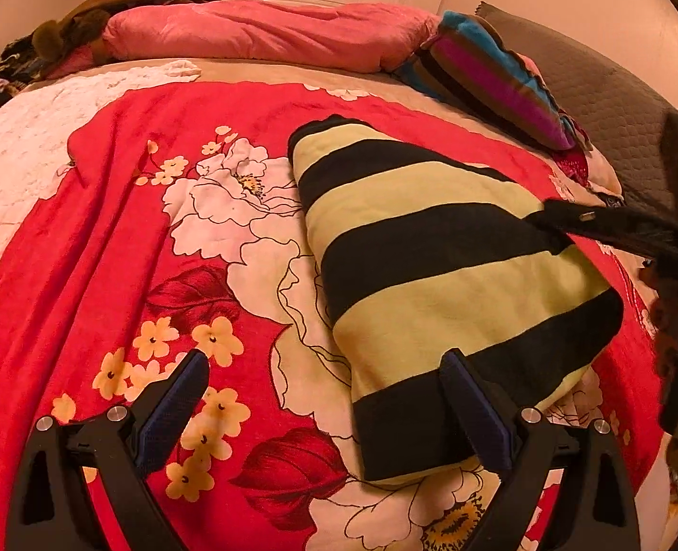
the spot at pixel (470, 379) z-depth:
90 mm
the spot at pixel (413, 475) z-depth:
103 mm
the spot at pixel (187, 257) z-depth:
178 mm
the spot at pixel (334, 258) z-depth:
157 mm
the spot at pixel (548, 139) z-depth:
632 mm
the spot at pixel (279, 454) z-depth:
122 mm
